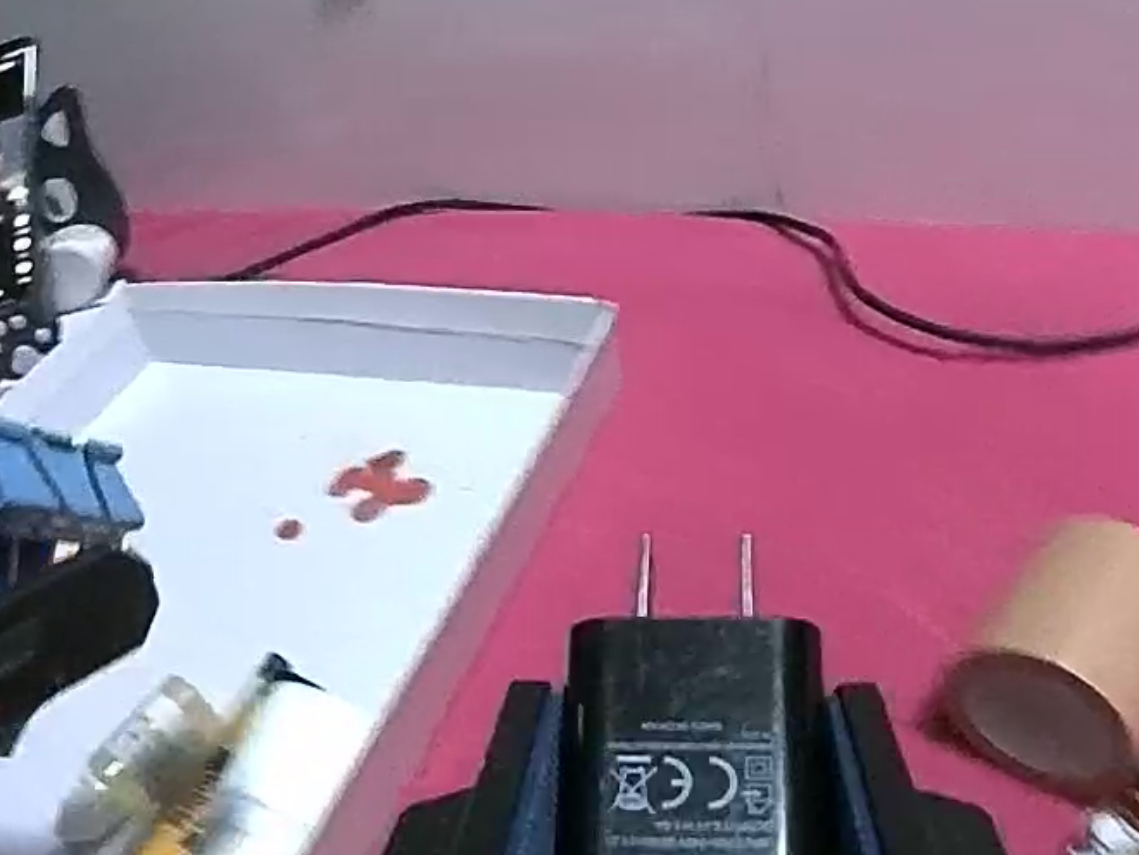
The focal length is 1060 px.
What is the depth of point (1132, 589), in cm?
22.6
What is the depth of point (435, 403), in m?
0.41
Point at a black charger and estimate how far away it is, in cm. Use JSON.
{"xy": [696, 805], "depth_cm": 10.5}
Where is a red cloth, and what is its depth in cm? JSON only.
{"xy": [1050, 391], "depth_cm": 36.2}
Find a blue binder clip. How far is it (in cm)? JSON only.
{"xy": [49, 486], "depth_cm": 16.5}
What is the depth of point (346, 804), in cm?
23.0
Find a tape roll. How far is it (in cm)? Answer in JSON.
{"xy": [1076, 641], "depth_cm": 21.8}
